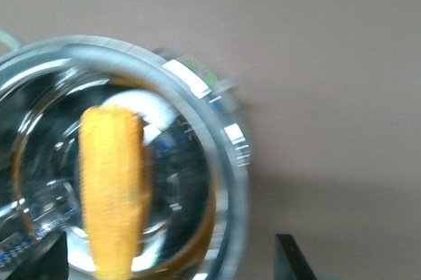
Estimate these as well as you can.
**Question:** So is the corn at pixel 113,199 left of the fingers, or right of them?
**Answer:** left

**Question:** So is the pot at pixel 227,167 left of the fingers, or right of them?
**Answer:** right

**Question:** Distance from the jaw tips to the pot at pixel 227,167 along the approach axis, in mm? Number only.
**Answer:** 72

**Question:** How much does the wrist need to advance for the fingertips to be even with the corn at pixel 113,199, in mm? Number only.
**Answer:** 115

